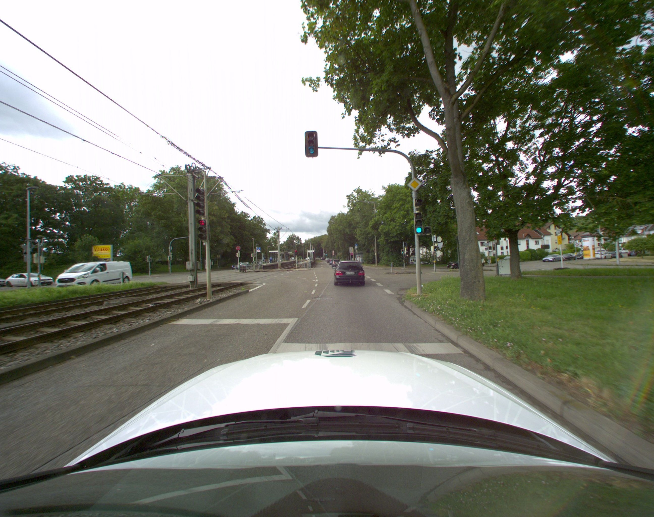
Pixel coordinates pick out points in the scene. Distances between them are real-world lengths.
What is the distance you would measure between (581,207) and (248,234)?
68131 mm

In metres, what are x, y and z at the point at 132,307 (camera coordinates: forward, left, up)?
(8.91, 7.27, -1.81)

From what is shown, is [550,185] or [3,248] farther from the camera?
[3,248]

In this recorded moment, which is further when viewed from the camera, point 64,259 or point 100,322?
point 64,259

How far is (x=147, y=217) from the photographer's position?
4928cm

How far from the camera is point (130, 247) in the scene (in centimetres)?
3937

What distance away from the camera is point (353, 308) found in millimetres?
7645

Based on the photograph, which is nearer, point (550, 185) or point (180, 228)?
point (550, 185)

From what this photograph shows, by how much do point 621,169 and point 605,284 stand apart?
13.1 feet

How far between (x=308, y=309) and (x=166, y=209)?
51695mm

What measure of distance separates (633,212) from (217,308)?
13.7m

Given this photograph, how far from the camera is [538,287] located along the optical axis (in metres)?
8.74

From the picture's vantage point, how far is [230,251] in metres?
65.7

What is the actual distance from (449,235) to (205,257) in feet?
113

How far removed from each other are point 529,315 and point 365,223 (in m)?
38.9

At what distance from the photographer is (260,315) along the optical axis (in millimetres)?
6934

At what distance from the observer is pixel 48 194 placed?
37.3 m

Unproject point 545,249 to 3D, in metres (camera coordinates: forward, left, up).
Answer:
(56.95, -49.84, 1.76)

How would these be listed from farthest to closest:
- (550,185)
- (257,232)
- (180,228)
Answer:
(257,232) → (180,228) → (550,185)

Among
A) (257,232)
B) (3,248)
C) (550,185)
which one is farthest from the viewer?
(257,232)

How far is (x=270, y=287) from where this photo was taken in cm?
1394

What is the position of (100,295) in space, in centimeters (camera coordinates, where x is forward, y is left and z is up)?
(1244, 1175, -192)

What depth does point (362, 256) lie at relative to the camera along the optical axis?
55.6 metres
